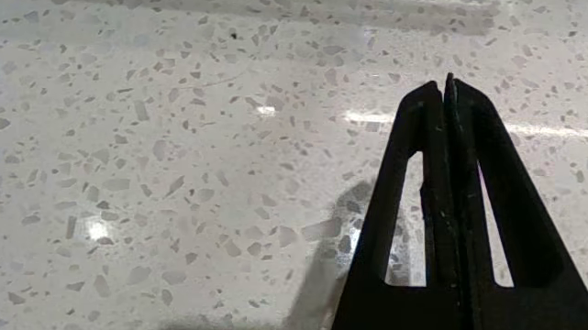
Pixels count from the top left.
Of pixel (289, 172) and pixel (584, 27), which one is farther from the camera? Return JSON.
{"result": "pixel (584, 27)"}
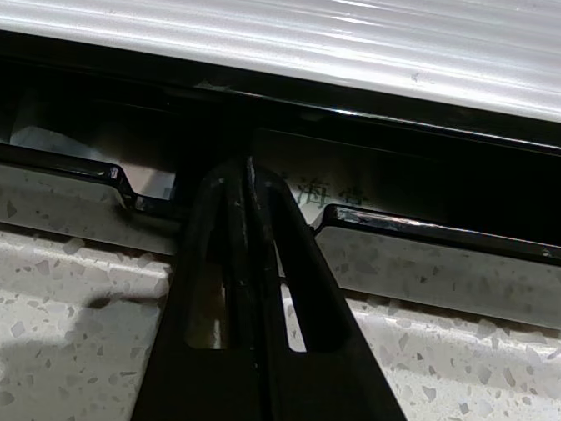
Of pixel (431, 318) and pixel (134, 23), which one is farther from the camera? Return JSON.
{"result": "pixel (431, 318)"}
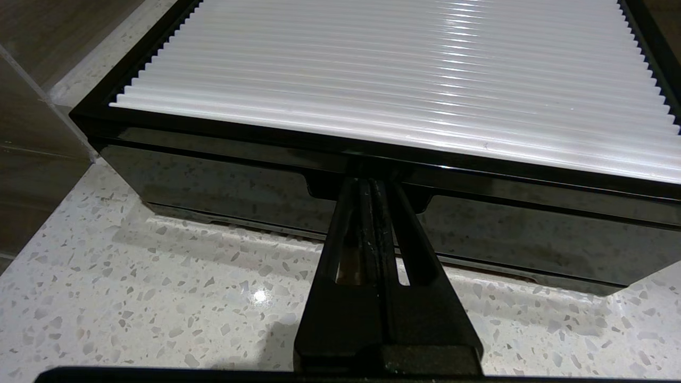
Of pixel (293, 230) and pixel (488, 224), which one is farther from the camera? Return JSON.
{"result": "pixel (293, 230)"}
